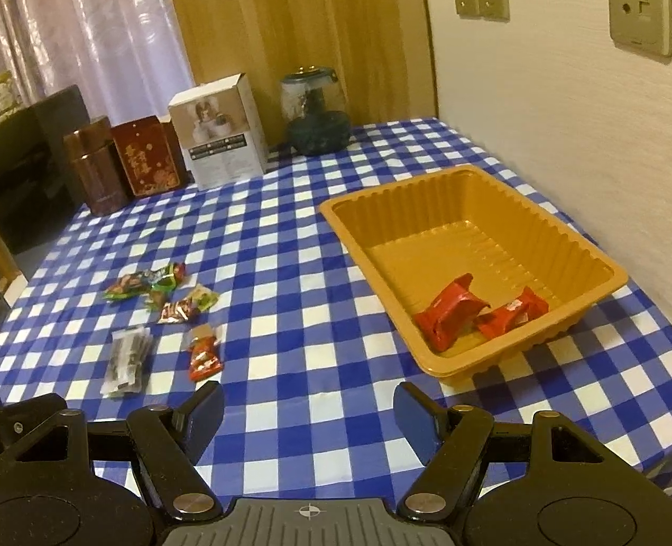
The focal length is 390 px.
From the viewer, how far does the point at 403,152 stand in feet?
2.242

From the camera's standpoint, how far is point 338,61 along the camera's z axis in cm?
72.7

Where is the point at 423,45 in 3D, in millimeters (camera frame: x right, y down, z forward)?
(192, -485, 730)

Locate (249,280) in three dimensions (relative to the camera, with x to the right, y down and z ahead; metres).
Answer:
(-0.101, 0.008, 0.458)

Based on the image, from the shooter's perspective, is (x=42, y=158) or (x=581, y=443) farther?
(x=42, y=158)

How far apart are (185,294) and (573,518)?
470 millimetres

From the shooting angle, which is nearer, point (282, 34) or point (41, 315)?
point (41, 315)

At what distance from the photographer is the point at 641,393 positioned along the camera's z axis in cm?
24.9

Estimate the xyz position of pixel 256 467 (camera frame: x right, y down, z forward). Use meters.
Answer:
(-0.058, 0.145, 0.267)

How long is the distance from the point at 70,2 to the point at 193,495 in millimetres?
1851

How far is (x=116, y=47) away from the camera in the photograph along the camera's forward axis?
1.232 m

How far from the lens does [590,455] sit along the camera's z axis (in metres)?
0.066

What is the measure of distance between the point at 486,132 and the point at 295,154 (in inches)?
14.53

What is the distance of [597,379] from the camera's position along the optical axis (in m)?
0.273

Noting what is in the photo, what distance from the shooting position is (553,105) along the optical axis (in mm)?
431

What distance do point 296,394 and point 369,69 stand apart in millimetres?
688

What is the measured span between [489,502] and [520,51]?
23.04 inches

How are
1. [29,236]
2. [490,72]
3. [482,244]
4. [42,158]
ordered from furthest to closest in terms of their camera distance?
[29,236] > [42,158] > [490,72] > [482,244]

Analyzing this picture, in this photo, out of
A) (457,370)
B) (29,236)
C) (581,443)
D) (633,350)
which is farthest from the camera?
(29,236)

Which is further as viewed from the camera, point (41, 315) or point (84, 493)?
point (41, 315)

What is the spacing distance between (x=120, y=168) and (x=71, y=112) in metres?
0.419

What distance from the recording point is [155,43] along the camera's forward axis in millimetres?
1254

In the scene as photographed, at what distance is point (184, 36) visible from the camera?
635 millimetres
